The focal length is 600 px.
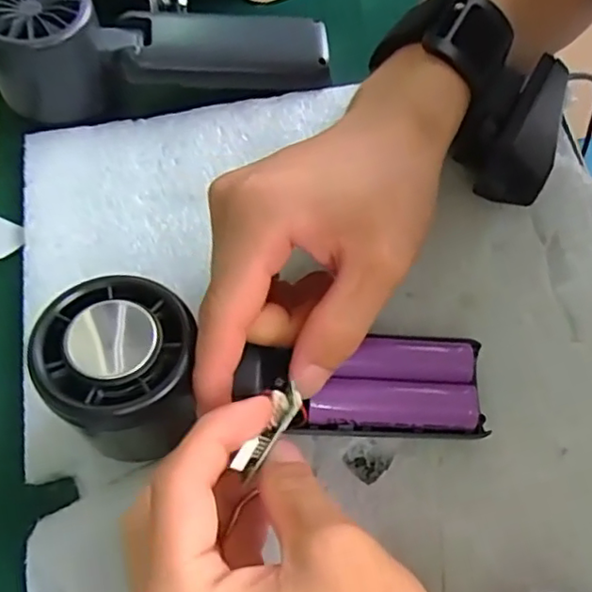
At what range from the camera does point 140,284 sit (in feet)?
0.73

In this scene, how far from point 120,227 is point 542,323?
0.20 metres

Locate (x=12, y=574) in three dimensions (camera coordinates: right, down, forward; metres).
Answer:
(-0.109, 0.111, 0.237)

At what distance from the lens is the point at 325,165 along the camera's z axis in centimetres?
20.9

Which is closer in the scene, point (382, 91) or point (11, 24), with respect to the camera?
point (382, 91)

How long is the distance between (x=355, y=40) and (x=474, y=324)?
0.19 metres

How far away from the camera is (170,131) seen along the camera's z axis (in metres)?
0.32

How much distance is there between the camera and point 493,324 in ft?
0.84

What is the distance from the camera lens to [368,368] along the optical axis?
23.2cm

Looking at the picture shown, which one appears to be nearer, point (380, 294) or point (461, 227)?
point (380, 294)

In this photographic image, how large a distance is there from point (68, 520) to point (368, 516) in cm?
11.7

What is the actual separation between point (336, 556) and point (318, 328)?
0.263ft

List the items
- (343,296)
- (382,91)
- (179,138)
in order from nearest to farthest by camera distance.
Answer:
(343,296) < (382,91) < (179,138)

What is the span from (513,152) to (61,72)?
0.744 feet

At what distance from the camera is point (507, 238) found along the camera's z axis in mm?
274

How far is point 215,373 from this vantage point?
0.667ft

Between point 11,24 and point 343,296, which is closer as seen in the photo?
point 343,296

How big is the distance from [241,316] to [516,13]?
212mm

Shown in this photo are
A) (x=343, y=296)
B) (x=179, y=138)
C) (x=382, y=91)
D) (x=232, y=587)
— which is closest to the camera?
(x=232, y=587)

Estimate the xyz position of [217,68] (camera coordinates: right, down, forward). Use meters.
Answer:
(-0.036, -0.112, 0.318)

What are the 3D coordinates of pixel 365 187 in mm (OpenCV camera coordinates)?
(26, -36, 211)

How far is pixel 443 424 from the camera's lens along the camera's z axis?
22.3 centimetres

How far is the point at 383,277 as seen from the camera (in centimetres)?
20.7
